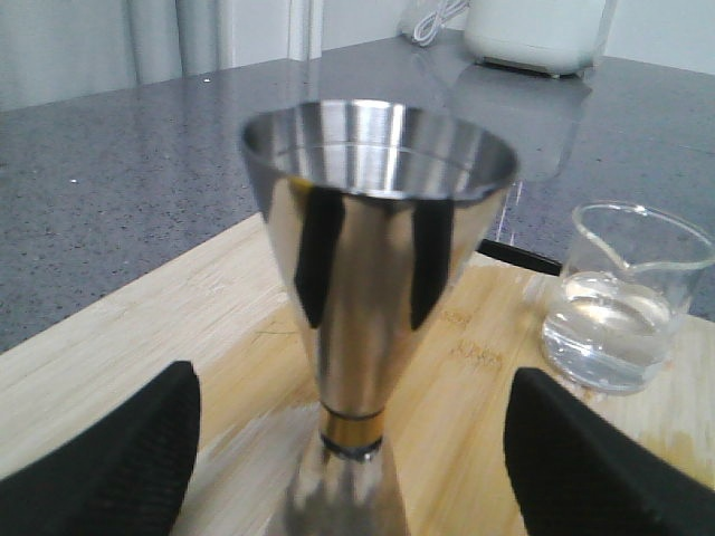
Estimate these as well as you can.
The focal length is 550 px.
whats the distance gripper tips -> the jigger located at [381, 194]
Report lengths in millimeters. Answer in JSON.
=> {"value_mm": 59}
